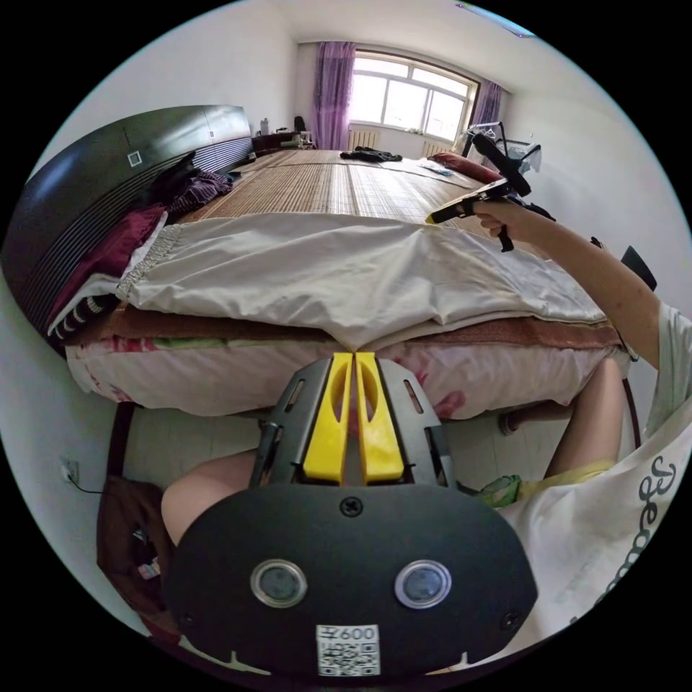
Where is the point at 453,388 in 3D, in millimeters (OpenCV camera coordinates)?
(219, 73, 396)

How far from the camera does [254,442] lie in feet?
3.093

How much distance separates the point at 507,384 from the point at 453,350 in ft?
0.634

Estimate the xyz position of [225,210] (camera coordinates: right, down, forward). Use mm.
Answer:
(-515, -586, 623)

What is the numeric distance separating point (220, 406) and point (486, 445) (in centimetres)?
141.8

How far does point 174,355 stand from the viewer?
0.324 m

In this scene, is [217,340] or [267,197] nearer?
[217,340]

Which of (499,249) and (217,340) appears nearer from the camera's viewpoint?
(217,340)

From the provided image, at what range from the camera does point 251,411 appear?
1.457 ft

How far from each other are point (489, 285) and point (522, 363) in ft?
0.735

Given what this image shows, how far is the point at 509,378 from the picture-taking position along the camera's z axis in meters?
0.385

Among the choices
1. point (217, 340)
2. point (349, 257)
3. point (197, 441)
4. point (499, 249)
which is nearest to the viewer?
point (217, 340)

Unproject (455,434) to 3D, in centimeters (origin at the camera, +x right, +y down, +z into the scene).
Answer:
(64.6, 49.4, 108.9)

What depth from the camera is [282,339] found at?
13.31 inches

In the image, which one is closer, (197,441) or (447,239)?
(447,239)

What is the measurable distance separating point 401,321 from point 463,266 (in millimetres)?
320

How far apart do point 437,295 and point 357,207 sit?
1.773 ft

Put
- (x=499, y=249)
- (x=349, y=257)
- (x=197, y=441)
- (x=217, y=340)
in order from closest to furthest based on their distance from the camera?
(x=217, y=340), (x=349, y=257), (x=499, y=249), (x=197, y=441)

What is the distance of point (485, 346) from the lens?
1.208ft

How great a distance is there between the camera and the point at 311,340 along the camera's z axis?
0.343m

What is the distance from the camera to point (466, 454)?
1.026 meters

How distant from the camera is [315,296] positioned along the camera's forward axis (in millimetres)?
348

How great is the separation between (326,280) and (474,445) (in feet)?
4.205
